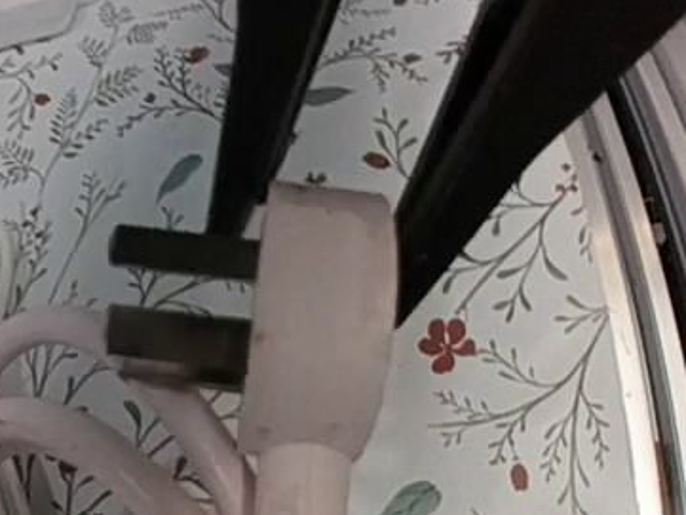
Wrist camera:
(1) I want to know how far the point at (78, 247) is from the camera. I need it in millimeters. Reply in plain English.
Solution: 239 mm, roughly.
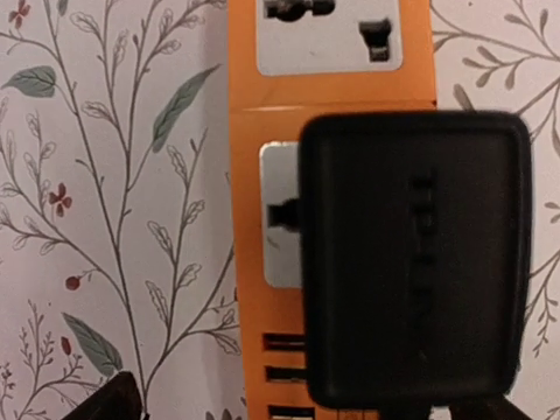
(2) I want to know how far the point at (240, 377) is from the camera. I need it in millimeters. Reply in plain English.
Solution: 133 mm, roughly.
